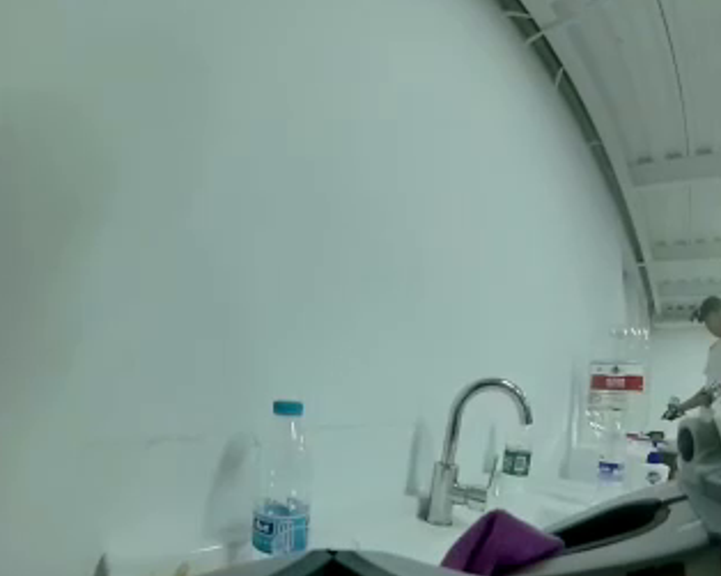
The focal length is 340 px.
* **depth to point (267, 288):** 16.5 inches.
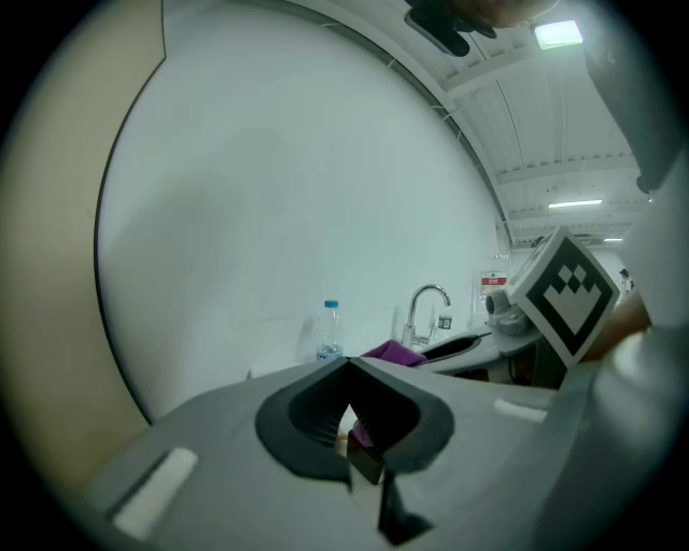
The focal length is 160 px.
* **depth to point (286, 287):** 14.7 inches.
